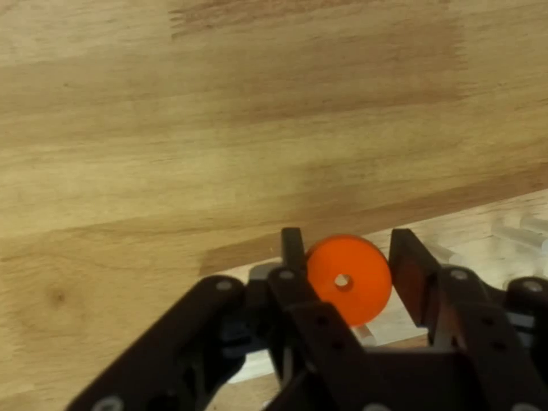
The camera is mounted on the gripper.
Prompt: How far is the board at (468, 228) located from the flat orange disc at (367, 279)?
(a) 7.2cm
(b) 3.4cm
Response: (a) 7.2cm

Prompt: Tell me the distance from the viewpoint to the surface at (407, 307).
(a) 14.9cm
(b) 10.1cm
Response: (a) 14.9cm

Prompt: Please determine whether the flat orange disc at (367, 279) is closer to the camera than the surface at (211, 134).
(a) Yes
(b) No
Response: (a) Yes

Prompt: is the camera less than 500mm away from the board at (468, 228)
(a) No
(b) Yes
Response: (b) Yes

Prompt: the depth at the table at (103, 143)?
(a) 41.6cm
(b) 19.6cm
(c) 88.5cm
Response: (b) 19.6cm

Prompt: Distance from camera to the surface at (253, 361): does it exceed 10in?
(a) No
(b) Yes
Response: (a) No

